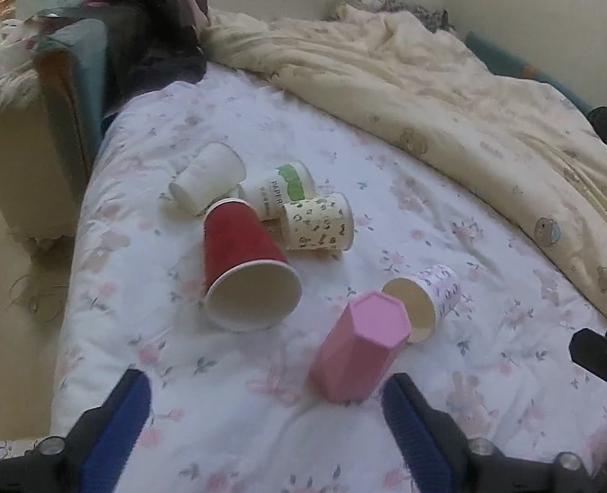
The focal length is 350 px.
Is it the spot at (35, 155) or the spot at (367, 401) that's closer to the camera?

The spot at (367, 401).

The spot at (12, 396) and the spot at (261, 314): which of them is farther from the lens?

The spot at (12, 396).

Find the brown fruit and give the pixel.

Can't see any brown fruit.

distance from the spot at (289, 320) to the red cup located at (244, 269)?

9.4 centimetres.

